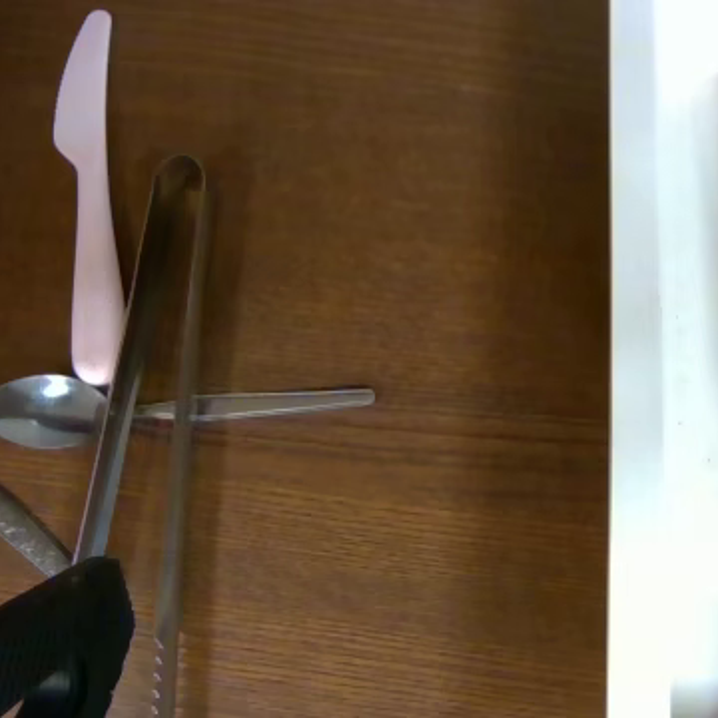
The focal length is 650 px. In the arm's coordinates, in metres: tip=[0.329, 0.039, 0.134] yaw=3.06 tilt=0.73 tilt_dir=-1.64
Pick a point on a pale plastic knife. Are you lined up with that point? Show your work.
Pale plastic knife: at (82, 92)
Spot straight below the gripper: (439, 563)
Error right in the image ≈ -0.157 m
Error up in the image ≈ 0.194 m
Image right, in the arm's axes = (cos(yaw), sin(yaw)) = (cos(3.06), sin(3.06)) = (-0.997, 0.082)
Image up, in the arm's axes = (-sin(yaw), cos(yaw)) = (-0.082, -0.997)
Move = error right × image right + error up × image up = -0.157 × (-0.997, 0.082) + 0.194 × (-0.082, -0.997) = (0.141, -0.206) m
Goal = tip + move = (0.329, 0.039) + (0.141, -0.206) = (0.470, -0.167) m
Length of the move = √(0.141² + (-0.206)²) = 0.250 m
Lined up (within 0.02 m)? 0.250 ≥ 0.02, so no
